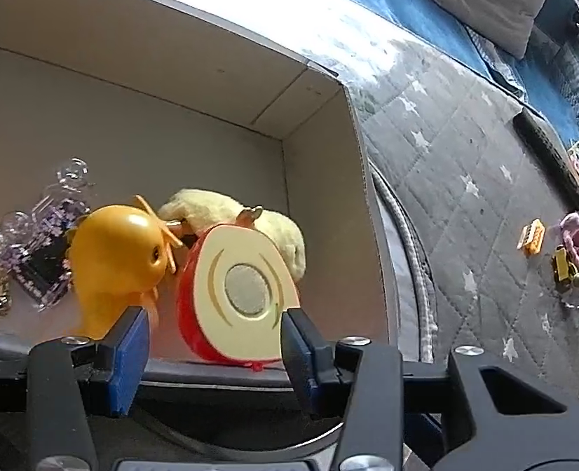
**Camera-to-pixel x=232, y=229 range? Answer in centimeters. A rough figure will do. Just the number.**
21

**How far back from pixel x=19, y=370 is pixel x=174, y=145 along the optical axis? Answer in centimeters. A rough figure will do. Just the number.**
21

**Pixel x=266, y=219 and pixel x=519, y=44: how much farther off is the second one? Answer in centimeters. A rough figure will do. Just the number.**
165

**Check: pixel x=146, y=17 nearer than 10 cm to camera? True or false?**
False

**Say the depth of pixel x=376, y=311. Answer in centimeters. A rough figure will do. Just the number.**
25

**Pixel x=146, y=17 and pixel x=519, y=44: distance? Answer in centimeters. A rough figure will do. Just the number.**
205

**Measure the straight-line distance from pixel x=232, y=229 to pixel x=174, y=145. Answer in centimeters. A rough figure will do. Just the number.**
11

